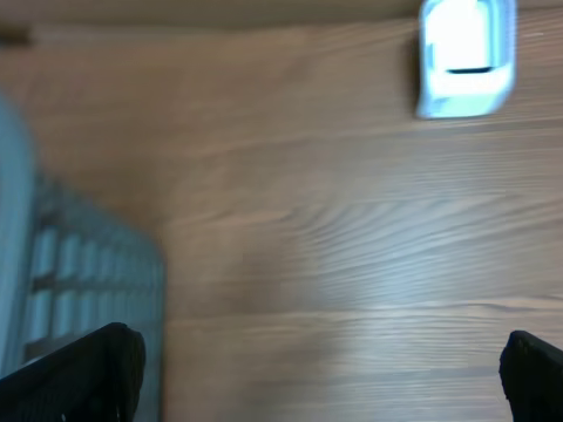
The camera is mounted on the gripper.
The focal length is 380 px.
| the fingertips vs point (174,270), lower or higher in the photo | lower |
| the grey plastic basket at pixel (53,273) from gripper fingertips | 19.5 cm |
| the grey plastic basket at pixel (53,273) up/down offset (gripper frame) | down: 5.5 cm |
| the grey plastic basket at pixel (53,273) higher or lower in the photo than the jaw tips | higher |
